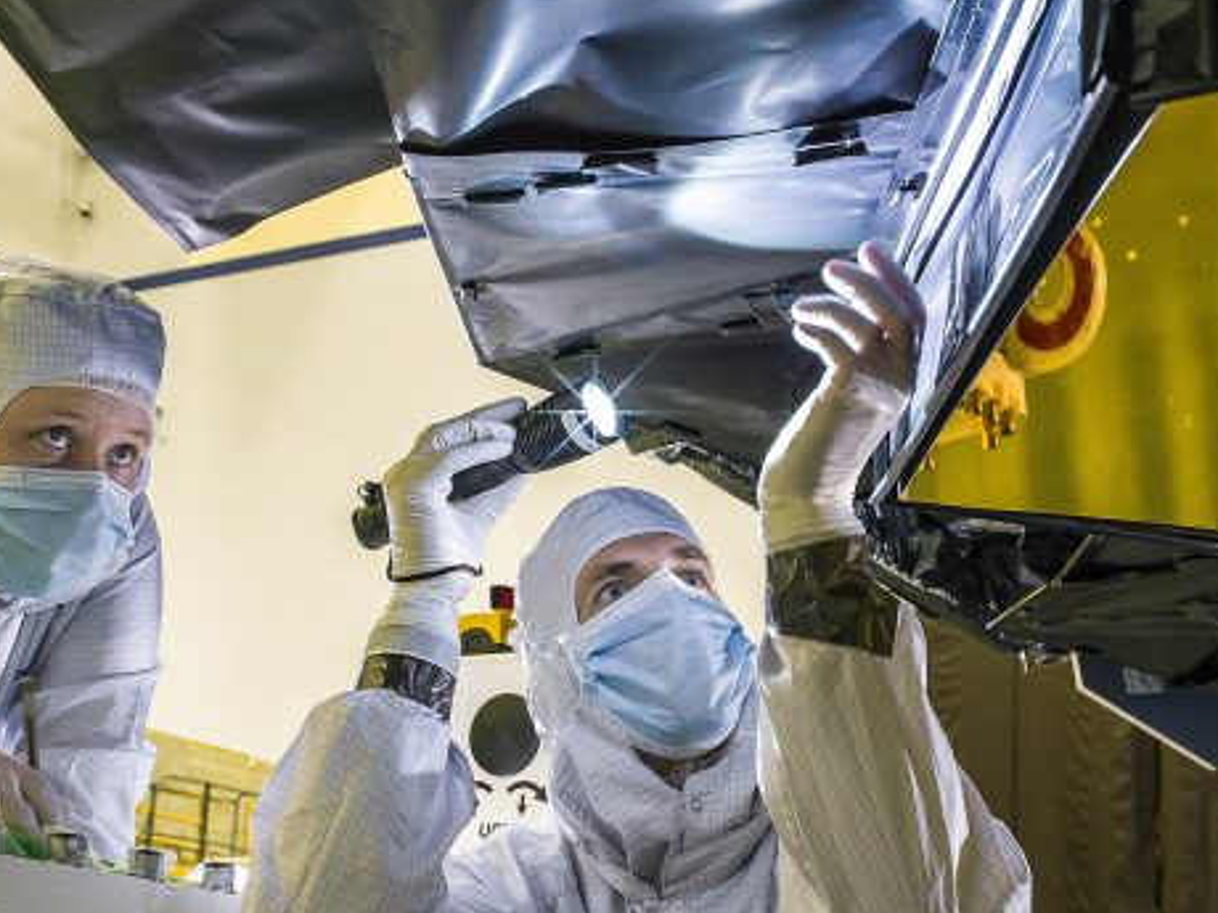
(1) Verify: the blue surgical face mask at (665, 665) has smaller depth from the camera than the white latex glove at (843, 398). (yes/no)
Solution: No
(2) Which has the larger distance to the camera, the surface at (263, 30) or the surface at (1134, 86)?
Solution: I'd go with the surface at (263, 30).
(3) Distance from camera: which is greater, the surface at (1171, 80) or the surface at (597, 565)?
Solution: The surface at (597, 565) is farther.
